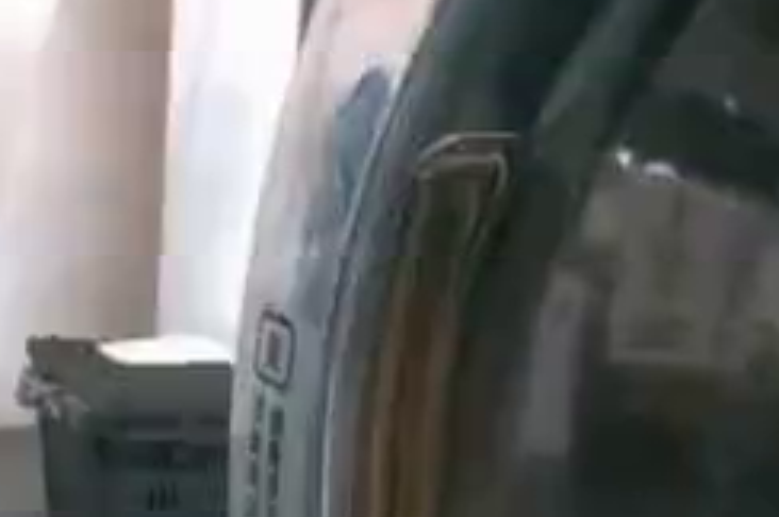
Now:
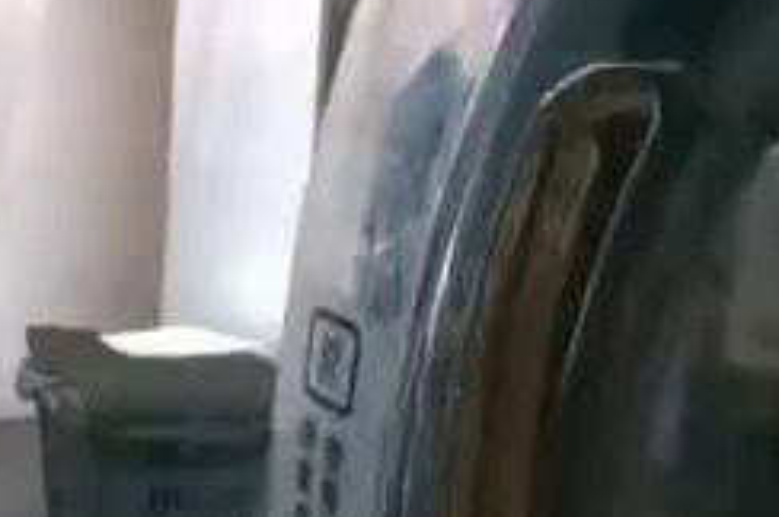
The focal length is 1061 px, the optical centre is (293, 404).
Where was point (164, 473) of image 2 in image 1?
[160, 474]
